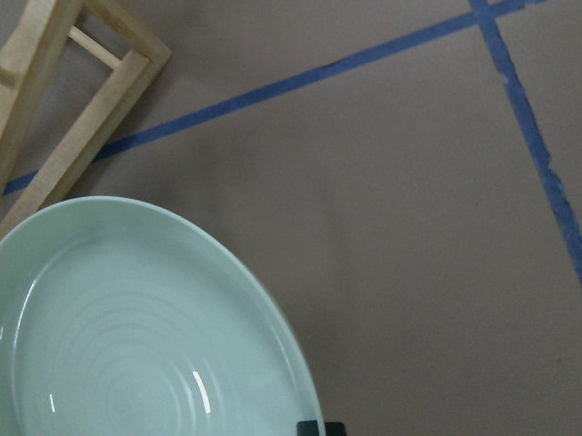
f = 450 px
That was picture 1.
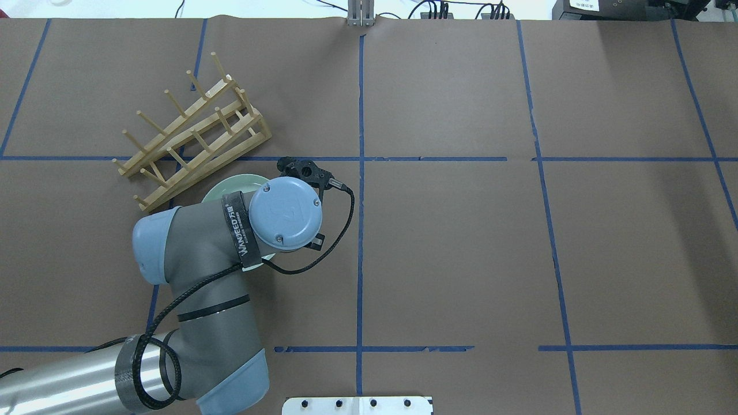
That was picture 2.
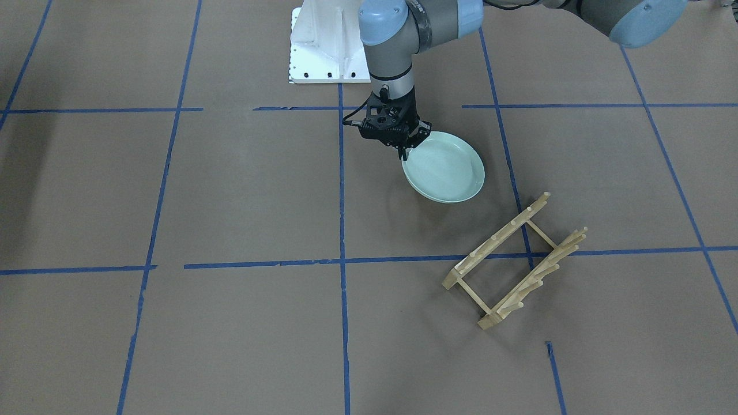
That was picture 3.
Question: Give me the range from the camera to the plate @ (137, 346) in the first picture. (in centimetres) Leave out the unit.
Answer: 18.5

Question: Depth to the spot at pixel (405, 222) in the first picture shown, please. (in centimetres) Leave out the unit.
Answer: 26.6

